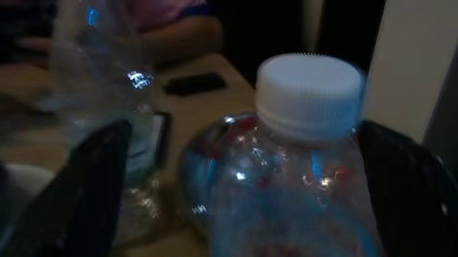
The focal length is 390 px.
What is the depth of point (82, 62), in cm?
24.0
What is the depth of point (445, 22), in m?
0.562
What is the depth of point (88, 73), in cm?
24.3
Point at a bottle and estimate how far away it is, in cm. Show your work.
Pixel: (103, 79)
Edges: (57, 101), (151, 89)
Apparent size = sqrt((151 - 57)**2 + (101 - 89)**2) = 95 px
True size ~ 6.0 cm
Depth = focal length * true size / apparent size = 390 * 6.0 / 95 = 24.6 cm
